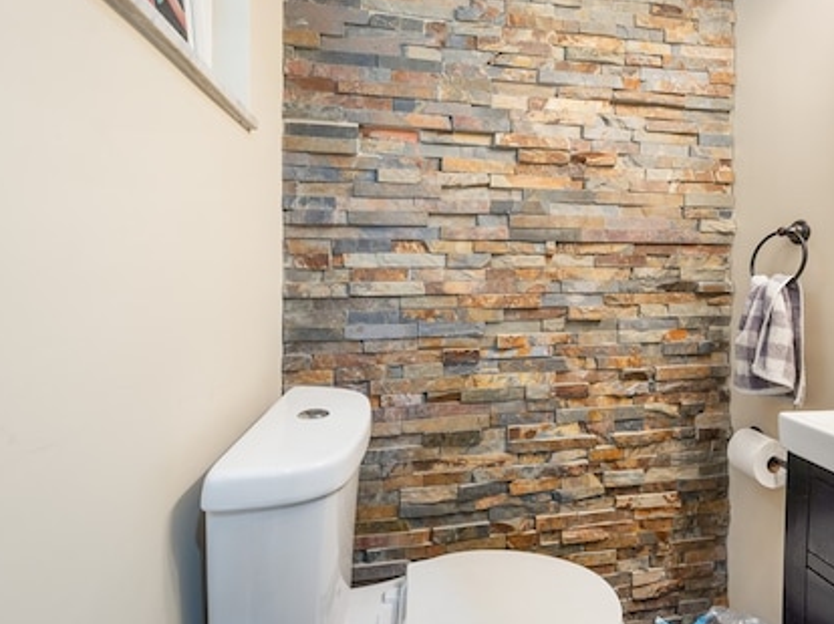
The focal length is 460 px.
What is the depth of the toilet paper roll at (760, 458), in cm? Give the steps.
Endpoints: (729, 440), (786, 476)
Real size ≈ 19.0 cm
Apparent size = √((786 - 729)² + (476 - 440)²) = 67 px
Depth = focal length × real size / apparent size = 460 × 19.0 / 67 = 130.4 cm
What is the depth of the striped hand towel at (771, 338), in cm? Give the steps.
Endpoints: (768, 274), (768, 396)
Real size ≈ 32.7 cm
Apparent size = 396 - 274 = 122 px
Depth = focal length × real size / apparent size = 460 × 32.7 / 122 = 123.3 cm
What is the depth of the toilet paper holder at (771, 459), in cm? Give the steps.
Endpoints: (756, 425), (774, 471)
Real size ≈ 14.0 cm
Apparent size = √((774 - 756)² + (471 - 425)²) = 49 px
Depth = focal length × real size / apparent size = 460 × 14.0 / 49 = 131.4 cm
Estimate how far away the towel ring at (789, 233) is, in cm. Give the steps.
Endpoints: (750, 256), (808, 256)
Real size ≈ 15.9 cm
Apparent size = 808 - 750 = 58 px
Depth = focal length × real size / apparent size = 460 × 15.9 / 58 = 126.1 cm
